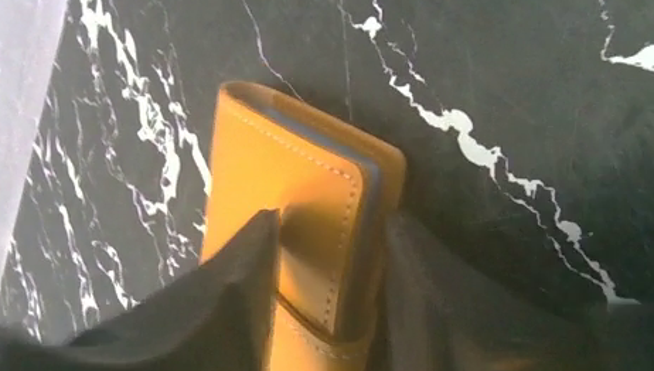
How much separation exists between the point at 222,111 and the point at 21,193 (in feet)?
1.177

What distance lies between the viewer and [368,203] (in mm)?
135

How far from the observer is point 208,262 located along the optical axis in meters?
0.107

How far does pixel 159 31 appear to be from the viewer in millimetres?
254

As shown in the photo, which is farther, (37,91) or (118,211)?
(37,91)

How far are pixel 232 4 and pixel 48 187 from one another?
0.823 ft

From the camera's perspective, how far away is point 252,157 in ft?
0.519

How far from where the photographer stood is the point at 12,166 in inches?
17.21

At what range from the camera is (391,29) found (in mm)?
151

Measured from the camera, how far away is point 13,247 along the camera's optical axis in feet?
1.619

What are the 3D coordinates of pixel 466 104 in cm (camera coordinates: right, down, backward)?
(3.1, -1.8, -13.5)

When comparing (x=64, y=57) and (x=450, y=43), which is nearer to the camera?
(x=450, y=43)

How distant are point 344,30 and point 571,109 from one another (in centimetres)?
6.9

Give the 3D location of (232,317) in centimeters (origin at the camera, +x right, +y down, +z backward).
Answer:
(-1.2, 1.7, -8.3)

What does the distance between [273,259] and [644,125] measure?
3.03 inches

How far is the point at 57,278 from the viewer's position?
400 mm

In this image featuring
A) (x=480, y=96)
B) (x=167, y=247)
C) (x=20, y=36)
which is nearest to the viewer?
(x=480, y=96)

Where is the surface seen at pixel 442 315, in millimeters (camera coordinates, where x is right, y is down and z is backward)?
(15, 17, -81)

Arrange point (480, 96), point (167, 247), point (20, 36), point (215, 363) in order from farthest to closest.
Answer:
point (20, 36), point (167, 247), point (480, 96), point (215, 363)

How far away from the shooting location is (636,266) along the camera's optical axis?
110 mm

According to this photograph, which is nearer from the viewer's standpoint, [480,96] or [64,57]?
[480,96]

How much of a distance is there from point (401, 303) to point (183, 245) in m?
0.162

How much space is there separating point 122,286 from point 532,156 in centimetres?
24.3
